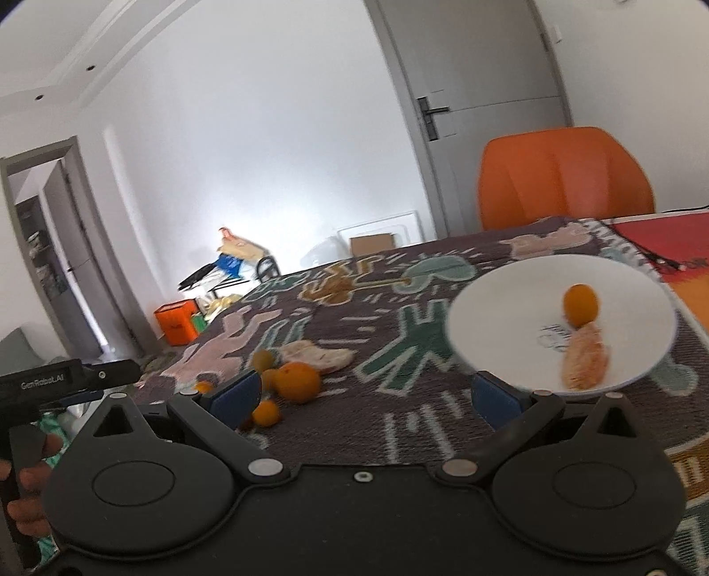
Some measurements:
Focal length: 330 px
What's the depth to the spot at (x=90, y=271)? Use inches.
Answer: roughly 88.5 in
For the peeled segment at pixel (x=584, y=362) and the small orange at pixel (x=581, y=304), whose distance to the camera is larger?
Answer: the small orange
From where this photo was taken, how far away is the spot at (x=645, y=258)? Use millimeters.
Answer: roughly 281 mm
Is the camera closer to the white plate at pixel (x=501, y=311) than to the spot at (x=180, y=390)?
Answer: yes
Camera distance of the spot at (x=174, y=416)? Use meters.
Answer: roughly 0.074 m
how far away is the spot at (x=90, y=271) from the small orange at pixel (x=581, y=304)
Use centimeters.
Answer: roughly 324.5 cm
